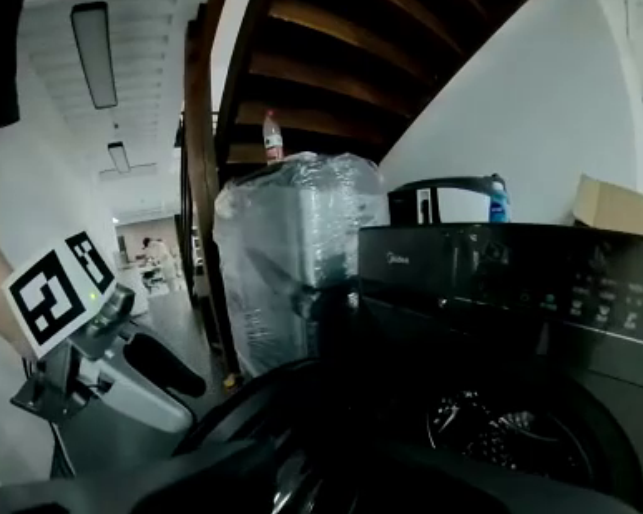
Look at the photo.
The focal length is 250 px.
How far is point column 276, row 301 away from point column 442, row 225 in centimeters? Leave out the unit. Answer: 60.7
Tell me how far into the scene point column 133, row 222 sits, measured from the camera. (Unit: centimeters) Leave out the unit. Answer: 462.3
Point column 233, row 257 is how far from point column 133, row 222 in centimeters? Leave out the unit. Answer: 517.5
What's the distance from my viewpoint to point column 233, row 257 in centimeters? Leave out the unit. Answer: 94.3
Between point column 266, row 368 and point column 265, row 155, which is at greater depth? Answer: point column 265, row 155
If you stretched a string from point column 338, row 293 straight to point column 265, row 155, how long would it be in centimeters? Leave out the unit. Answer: 117.1
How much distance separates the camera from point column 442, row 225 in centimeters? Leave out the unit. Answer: 31.0
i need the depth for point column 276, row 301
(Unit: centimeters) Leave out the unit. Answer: 80.2
